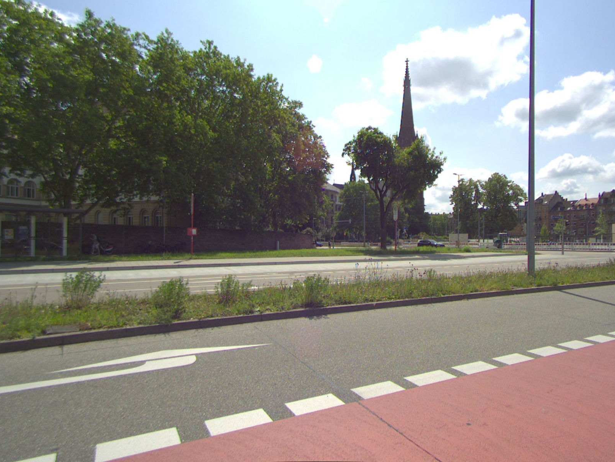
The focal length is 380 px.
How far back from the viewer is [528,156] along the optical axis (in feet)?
38.8

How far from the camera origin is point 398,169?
1241 inches

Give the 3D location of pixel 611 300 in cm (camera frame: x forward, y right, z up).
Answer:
(847, 702, -153)

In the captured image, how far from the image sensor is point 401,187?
35376mm

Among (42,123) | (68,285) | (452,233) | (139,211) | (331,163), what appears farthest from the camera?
(452,233)

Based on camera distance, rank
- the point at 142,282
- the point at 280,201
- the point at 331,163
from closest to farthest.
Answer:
the point at 142,282, the point at 280,201, the point at 331,163

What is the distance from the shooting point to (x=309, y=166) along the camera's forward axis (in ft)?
157

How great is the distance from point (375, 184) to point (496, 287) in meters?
26.4

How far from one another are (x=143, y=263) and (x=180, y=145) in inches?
569

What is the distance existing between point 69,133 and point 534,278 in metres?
30.1

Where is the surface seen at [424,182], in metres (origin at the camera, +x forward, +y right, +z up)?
(32.76, 10.23, 4.05)

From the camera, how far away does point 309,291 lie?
23.3 ft

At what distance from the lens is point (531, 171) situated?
39.1 ft

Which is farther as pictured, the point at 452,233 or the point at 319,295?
the point at 452,233

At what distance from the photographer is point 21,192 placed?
58.4m

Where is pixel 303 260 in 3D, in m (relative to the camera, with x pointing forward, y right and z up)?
(21.76, -0.20, -1.61)

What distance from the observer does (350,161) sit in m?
33.8

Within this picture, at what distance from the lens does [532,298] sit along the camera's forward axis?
8389 mm

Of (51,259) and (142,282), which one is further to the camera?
(51,259)

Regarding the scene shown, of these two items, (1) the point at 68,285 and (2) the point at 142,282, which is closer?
(1) the point at 68,285

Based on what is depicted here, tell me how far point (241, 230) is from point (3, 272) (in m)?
28.0

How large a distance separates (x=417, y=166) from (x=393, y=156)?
2281mm

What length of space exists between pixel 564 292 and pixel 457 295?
10.3ft
